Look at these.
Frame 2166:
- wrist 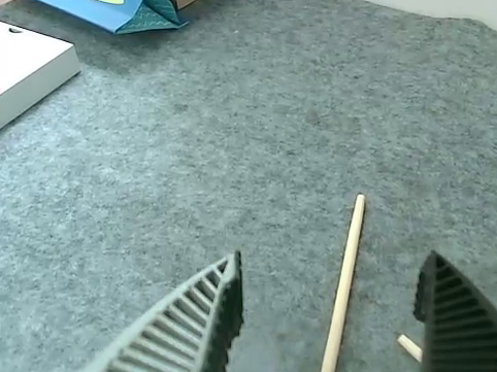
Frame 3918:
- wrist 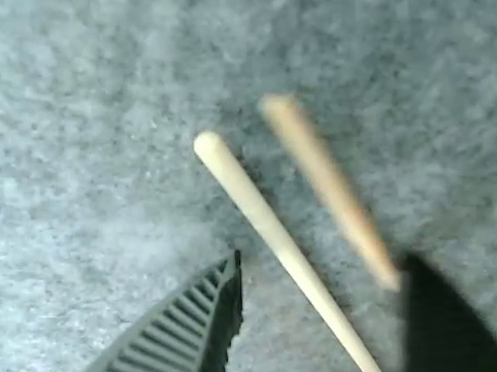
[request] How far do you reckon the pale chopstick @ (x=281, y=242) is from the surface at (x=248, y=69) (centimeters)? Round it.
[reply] 5cm
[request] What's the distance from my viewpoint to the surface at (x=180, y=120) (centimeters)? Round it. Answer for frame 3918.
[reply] 10cm
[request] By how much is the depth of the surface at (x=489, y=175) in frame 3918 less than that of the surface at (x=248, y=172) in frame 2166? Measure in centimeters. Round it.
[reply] 17cm
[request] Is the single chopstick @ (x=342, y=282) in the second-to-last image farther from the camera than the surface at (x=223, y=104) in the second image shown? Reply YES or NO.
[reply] YES
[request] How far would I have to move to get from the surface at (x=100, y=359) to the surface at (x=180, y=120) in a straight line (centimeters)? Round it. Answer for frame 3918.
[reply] 5cm
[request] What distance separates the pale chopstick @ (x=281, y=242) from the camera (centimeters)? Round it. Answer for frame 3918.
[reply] 12cm
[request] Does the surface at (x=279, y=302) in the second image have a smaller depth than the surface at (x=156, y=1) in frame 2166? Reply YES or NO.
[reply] YES
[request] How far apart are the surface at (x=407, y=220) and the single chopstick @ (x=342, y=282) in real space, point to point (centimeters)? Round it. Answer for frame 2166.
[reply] 6cm
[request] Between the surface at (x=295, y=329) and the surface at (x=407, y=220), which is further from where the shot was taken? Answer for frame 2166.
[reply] The surface at (x=407, y=220)
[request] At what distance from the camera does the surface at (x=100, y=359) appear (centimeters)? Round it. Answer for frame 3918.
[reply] 9cm
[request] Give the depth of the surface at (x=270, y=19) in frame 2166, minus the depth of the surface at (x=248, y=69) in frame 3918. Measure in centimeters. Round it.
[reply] 32cm
